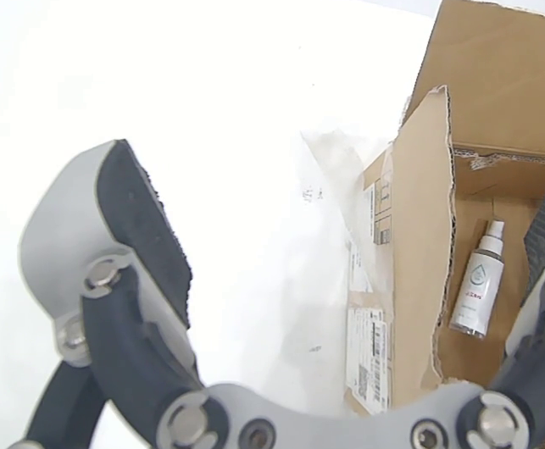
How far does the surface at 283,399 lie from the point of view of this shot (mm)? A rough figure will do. Approximately 453 millimetres.
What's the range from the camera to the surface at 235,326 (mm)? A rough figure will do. It's 458 millimetres away.
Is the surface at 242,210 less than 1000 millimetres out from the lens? yep
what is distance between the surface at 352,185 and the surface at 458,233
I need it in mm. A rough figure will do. Approximately 145 millimetres.
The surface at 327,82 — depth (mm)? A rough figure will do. Somewhere near 493 millimetres.
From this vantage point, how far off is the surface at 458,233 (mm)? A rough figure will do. Roughly 475 millimetres from the viewpoint.
